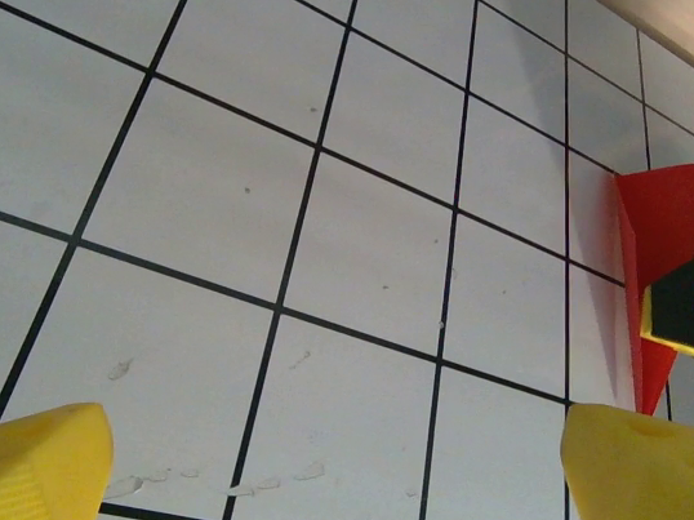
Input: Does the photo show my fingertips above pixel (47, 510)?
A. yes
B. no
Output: A
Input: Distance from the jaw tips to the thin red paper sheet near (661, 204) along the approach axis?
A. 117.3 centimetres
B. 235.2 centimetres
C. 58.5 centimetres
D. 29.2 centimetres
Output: D
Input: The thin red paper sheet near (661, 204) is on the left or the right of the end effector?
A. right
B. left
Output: A
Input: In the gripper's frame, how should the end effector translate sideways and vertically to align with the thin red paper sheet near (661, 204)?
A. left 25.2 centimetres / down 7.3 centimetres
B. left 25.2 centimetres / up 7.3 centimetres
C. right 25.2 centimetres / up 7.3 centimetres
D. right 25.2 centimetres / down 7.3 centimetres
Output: D
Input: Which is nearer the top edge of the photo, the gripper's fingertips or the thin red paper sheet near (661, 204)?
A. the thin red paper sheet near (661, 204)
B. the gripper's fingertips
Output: A
